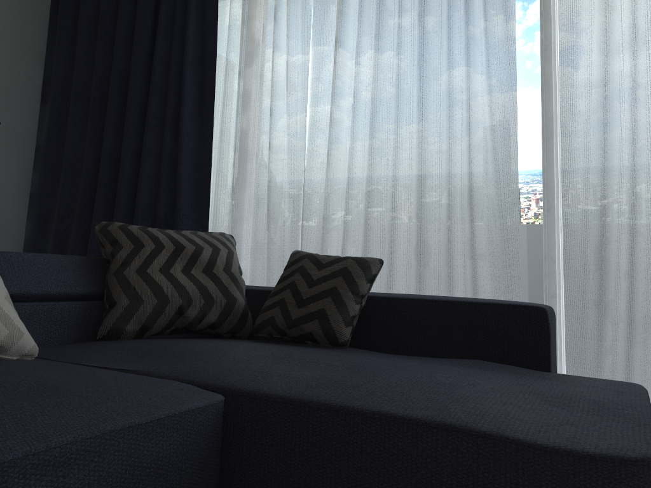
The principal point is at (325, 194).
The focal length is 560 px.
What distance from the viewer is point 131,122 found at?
140 inches

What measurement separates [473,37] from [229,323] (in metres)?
1.74

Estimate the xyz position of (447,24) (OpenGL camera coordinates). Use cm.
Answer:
(60, 84, -277)

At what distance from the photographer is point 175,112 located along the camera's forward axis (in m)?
3.48

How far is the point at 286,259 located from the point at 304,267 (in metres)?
0.91

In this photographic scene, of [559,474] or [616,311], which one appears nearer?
[559,474]

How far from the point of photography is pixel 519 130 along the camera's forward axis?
105 inches

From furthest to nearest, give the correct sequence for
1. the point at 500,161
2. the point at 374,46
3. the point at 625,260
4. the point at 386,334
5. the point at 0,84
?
the point at 0,84
the point at 374,46
the point at 500,161
the point at 625,260
the point at 386,334

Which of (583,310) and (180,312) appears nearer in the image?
(180,312)

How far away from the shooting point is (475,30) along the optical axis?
2714mm

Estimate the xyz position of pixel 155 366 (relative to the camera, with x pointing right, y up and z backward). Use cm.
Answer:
(-45, -45, -148)

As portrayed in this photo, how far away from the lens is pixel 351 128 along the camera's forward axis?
2.94 m

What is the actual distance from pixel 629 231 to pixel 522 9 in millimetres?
1185

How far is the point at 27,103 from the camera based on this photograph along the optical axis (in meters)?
4.00

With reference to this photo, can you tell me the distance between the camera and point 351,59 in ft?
10.0

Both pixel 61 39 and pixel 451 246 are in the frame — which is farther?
pixel 61 39

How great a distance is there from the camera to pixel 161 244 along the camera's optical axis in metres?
2.15

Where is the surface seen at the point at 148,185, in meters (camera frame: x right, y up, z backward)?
(-1.09, 0.05, -3.45)

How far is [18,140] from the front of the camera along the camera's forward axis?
3.93m

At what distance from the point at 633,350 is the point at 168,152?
8.65ft

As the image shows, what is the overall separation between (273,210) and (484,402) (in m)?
2.01

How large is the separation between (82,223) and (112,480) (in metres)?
3.01

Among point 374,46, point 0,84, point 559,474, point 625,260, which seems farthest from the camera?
point 0,84
